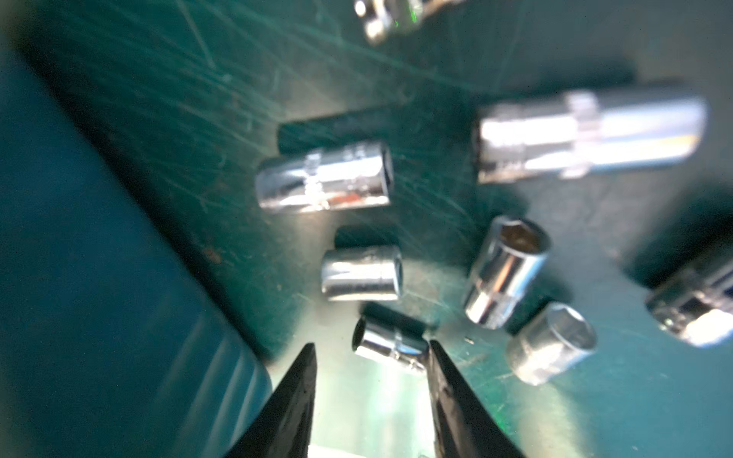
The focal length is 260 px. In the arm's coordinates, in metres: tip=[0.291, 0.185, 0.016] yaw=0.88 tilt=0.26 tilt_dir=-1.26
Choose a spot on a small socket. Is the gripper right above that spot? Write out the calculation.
Small socket: pixel (390, 344)
Going straight down, the gripper lands at: (370, 340)
Error right in the image ≈ 0.007 m
Error up in the image ≈ 0.015 m
Image right, in the arm's axes = (cos(yaw), sin(yaw)) = (cos(0.88), sin(0.88)) = (0.637, 0.771)
Image up, in the arm's axes = (-sin(yaw), cos(yaw)) = (-0.771, 0.637)
Move = error right × image right + error up × image up = 0.007 × (0.637, 0.771) + 0.015 × (-0.771, 0.637) = (-0.007, 0.015) m
New position = tip + move = (0.291, 0.185) + (-0.007, 0.015) = (0.284, 0.200) m
Distance to move = √((-0.007)² + 0.015²) = 0.017 m
Lined up (within 0.02 m)? 0.017 < 0.02, so yes
